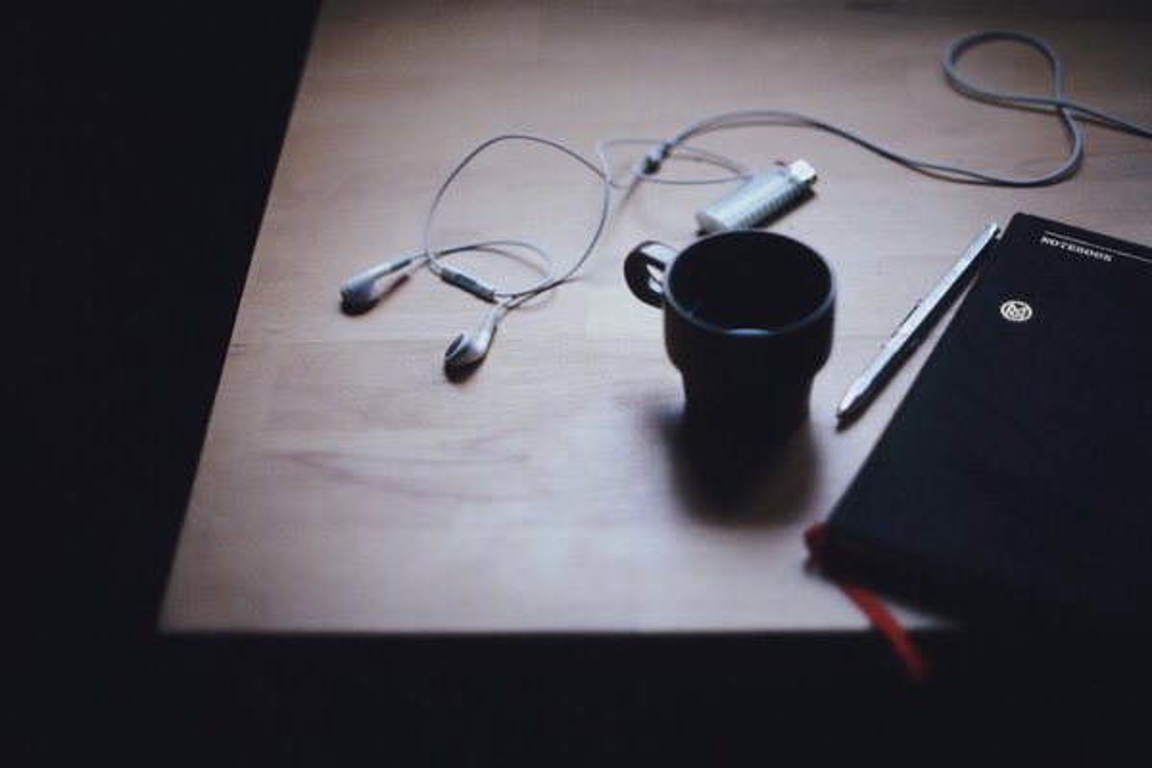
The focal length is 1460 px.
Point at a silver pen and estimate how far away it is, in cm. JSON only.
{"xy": [914, 327], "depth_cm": 69.7}
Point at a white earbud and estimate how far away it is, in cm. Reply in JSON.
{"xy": [367, 285], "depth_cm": 73.8}
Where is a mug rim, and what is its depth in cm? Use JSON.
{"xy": [751, 331], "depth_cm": 61.1}
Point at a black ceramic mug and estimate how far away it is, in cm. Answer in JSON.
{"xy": [740, 325], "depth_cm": 66.8}
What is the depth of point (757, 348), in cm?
60.7
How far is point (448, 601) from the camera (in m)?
0.62
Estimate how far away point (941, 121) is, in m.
0.81
